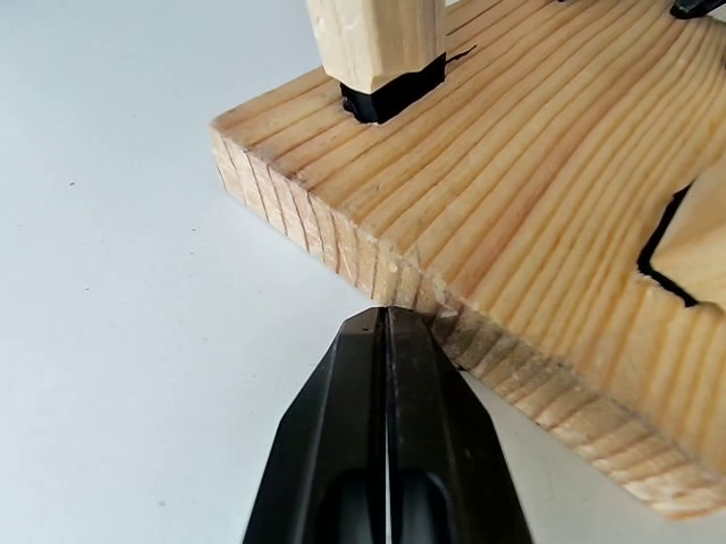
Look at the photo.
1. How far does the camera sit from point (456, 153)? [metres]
Roughly 0.103 metres from the viewpoint.
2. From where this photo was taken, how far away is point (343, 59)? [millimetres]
I'd say 100 millimetres.
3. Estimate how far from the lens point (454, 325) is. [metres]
Looks like 0.087 metres.
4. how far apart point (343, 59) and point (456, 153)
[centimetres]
I'd say 4.3 centimetres.
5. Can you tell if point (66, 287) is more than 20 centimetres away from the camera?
no
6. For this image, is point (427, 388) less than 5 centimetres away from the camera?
no
